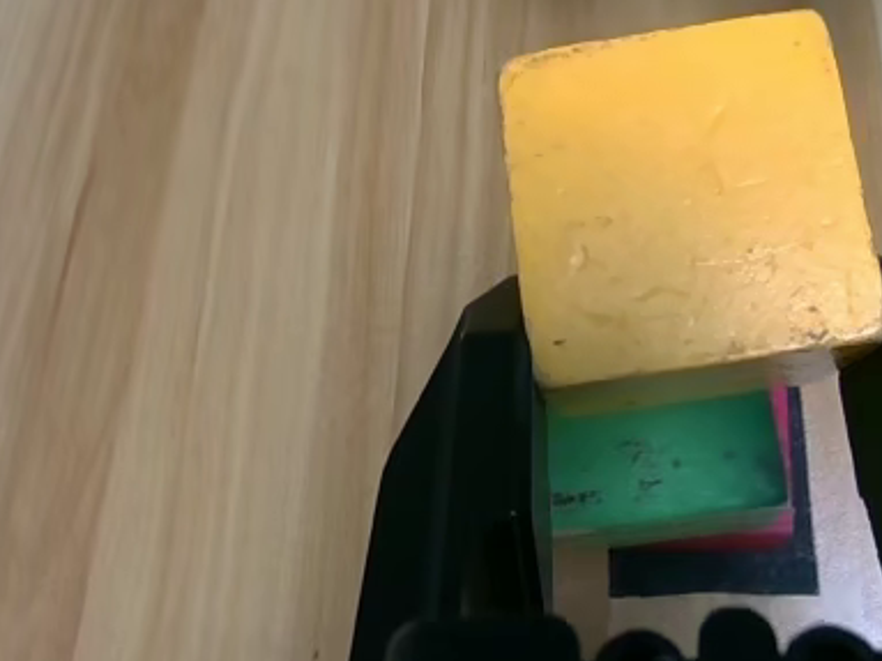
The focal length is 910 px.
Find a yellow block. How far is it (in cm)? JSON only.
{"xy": [687, 194], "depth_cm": 10.8}
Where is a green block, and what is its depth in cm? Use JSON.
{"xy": [687, 470], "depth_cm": 14.7}
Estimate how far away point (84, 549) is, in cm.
23.7
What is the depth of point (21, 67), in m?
0.302
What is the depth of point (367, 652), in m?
0.074
